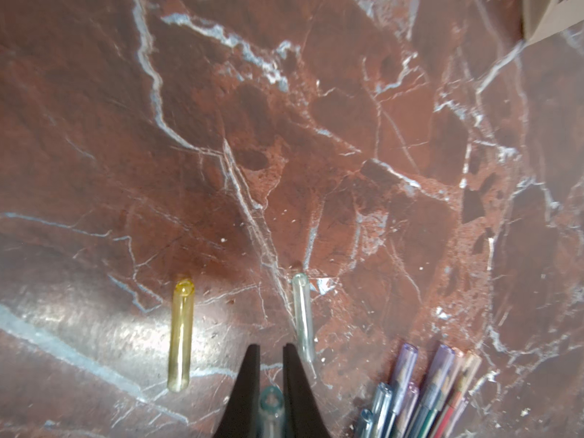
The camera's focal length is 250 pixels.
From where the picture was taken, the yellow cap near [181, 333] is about 0.108 meters away.
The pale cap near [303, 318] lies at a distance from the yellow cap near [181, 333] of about 0.062 meters.
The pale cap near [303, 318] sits 0.135 meters from the camera.
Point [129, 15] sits 0.084 meters from the camera.
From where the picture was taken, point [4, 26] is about 0.070 meters away.
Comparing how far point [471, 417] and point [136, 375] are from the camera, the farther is point [471, 417].
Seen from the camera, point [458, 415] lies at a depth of 0.235 meters.
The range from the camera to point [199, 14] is 0.094 meters.
